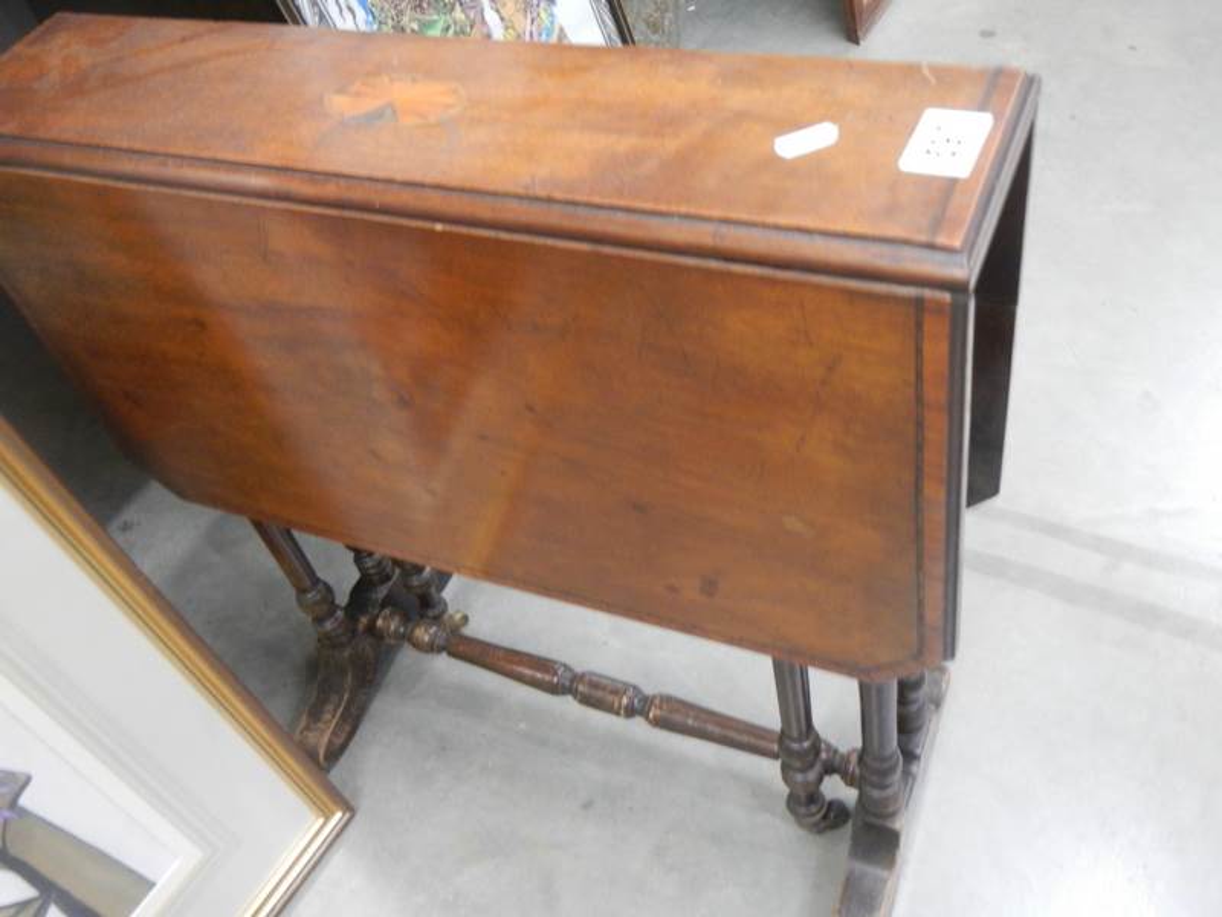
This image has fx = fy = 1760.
width across the small paper tag @ (x=946, y=142) ... 5 cm
